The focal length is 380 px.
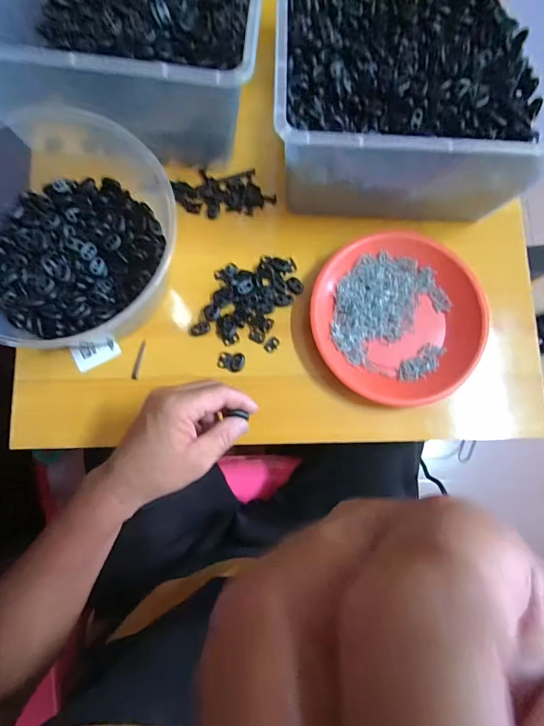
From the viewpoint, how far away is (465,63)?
45.7 centimetres

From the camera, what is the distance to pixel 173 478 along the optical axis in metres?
0.298

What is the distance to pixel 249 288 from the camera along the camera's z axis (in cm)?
43.4

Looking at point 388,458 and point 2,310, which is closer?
point 2,310

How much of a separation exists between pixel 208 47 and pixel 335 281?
30.2cm

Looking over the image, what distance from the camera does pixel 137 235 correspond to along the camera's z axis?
42.5 centimetres

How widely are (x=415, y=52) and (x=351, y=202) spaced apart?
18.6 cm

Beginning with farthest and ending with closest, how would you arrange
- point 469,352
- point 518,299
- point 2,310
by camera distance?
point 518,299
point 469,352
point 2,310

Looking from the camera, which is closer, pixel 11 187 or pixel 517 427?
pixel 11 187

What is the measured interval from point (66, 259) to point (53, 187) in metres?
0.084

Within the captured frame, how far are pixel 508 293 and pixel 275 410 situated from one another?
12.95 inches

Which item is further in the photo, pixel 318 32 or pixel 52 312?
pixel 318 32

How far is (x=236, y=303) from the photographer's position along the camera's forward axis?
43.7 centimetres

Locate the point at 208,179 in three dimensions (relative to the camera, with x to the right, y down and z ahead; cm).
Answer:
(-7.6, -21.7, 46.4)

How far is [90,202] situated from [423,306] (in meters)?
0.397

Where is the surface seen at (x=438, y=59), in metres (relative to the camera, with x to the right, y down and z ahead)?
(0.191, -0.348, 0.465)

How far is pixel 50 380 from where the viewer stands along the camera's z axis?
16.01 inches

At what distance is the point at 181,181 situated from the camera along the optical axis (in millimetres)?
463

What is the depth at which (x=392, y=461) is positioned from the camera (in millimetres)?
461

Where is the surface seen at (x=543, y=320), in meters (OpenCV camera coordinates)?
(0.503, -0.076, 0.730)

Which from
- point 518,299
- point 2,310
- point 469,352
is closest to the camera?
point 2,310

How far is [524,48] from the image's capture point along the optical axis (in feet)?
1.472

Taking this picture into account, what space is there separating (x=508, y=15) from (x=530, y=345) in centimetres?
38.0
